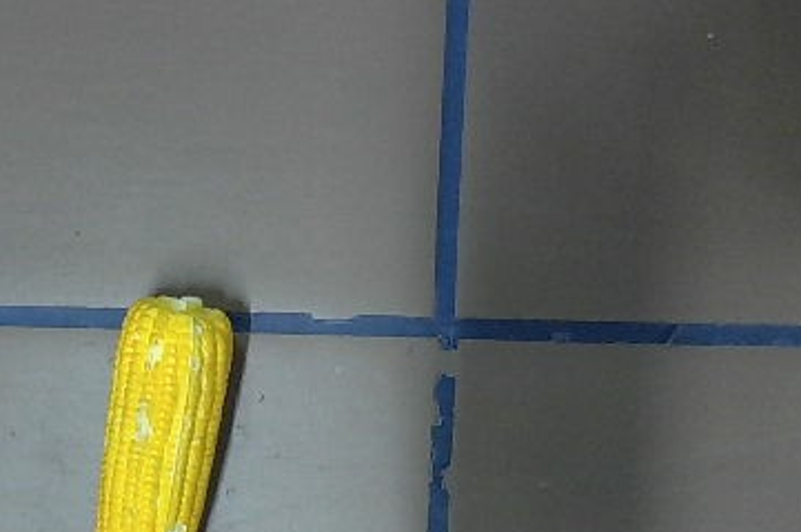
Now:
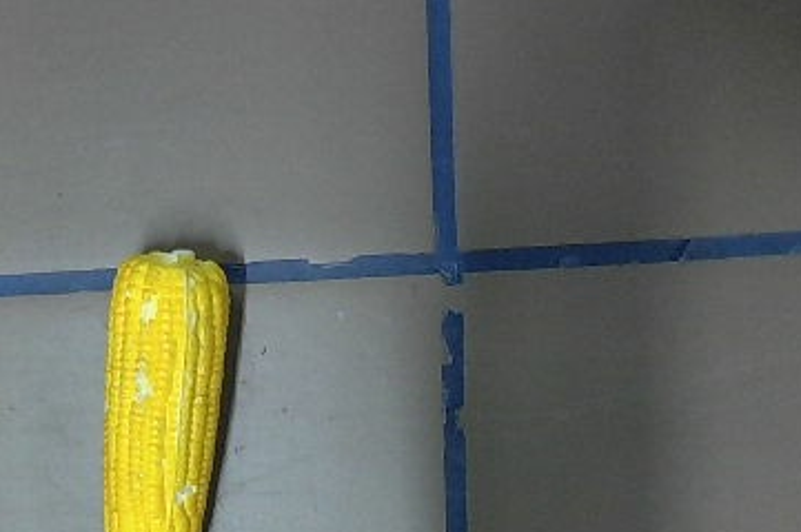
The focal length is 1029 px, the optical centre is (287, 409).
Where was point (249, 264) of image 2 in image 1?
[254, 314]
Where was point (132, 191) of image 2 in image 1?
[147, 236]
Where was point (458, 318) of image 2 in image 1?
[450, 381]
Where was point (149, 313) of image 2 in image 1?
[156, 356]
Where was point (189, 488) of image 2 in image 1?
[180, 527]
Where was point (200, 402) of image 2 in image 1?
[197, 444]
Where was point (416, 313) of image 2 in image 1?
[411, 374]
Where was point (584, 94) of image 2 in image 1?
[587, 179]
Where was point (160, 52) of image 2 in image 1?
[186, 106]
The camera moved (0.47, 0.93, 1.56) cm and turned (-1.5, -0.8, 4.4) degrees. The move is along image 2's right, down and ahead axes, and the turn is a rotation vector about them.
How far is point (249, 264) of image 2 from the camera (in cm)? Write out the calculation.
Match in image 1: (254, 314)
Lens distortion: small
Without the rotation = (254, 314) rotated by (1.5, 0.8, -4.4) degrees = (260, 289)
Parallax in y = 289 - 264 = 25 px
Pixels from centre = 289 - 409 = -120 px
Depth = (focal length * move down - pixels from centre * move ahead) / parallax = (1029 * 0.93 - (-120) * 1.56) / 25 = (956.97 - (-187.2)) / 25 = 1144.17 / 25 = 45.8 cm
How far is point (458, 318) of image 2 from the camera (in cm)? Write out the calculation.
Match in image 1: (450, 381)
Lens distortion: small
Without the rotation = (450, 381) rotated by (1.5, 0.8, -4.4) degrees = (461, 341)
Parallax in y = 341 - 318 = 23 px
Pixels from centre = 341 - 409 = -68 px
Depth = (focal length * move down - pixels from centre * move ahead) / parallax = (1029 * 0.93 - (-68) * 1.56) / 23 = (956.97 - (-106.08)) / 23 = 1063.05 / 23 = 46.2 cm
